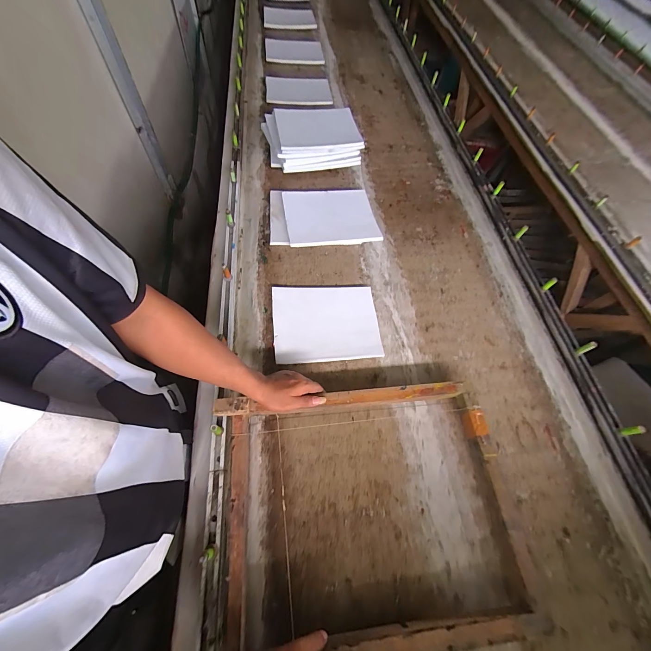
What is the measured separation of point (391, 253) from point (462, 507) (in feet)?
2.085

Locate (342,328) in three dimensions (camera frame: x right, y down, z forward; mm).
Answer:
(42, 8, 694)

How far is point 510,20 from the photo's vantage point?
1.431m

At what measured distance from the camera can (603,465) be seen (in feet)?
1.953

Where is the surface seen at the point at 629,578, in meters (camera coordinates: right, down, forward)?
(0.547, 0.455, 0.518)

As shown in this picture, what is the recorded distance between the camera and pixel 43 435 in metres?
0.234

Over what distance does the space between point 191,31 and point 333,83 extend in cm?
93.8

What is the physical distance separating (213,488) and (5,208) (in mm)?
494

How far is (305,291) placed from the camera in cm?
74.8

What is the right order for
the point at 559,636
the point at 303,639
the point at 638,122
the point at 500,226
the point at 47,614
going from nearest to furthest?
1. the point at 47,614
2. the point at 303,639
3. the point at 559,636
4. the point at 500,226
5. the point at 638,122

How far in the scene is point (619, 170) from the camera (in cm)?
107.5

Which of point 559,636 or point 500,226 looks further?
point 500,226

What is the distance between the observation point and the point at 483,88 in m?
1.346

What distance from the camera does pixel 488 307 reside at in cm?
77.6

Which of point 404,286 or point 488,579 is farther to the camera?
point 404,286

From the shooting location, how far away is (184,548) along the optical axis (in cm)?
49.6

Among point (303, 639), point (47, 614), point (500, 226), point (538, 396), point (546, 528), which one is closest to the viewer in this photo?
point (47, 614)

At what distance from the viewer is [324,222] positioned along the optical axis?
86.6cm

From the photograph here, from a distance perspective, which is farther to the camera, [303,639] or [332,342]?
[332,342]

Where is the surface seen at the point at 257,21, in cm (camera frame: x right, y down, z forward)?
(-29.8, -133.2, 126.2)

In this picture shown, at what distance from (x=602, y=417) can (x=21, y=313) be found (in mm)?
957

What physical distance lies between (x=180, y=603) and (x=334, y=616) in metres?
0.250

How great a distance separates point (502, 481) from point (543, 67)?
1.849 meters
